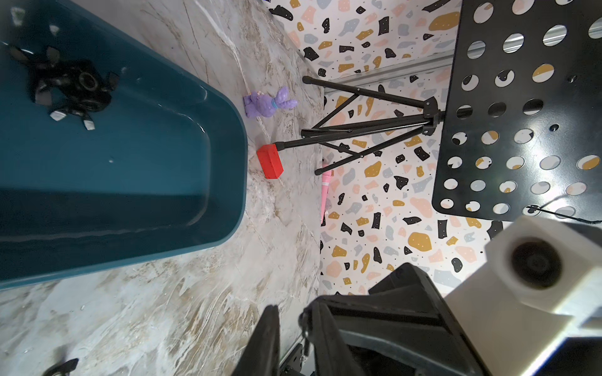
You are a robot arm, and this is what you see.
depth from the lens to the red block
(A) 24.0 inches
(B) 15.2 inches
B
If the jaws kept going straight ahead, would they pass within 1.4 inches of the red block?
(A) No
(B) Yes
A
